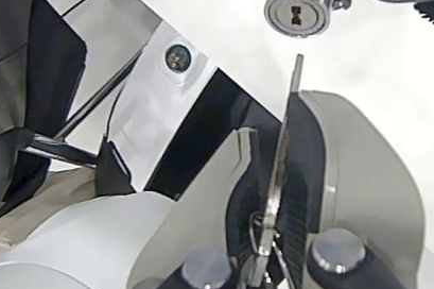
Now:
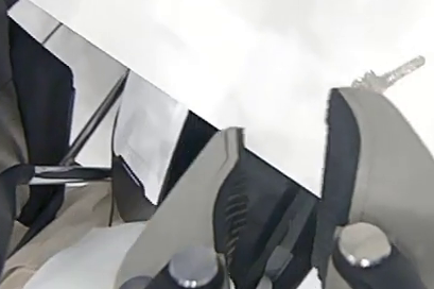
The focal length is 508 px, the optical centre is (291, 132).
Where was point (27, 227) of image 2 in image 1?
[4, 201]
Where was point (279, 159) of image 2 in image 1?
hidden
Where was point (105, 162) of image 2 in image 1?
[94, 146]
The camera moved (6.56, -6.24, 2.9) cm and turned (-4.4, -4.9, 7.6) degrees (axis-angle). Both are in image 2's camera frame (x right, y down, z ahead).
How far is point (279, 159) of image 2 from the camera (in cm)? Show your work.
Match in image 1: hidden, so can't triangulate
Depth ≈ 43.7 cm
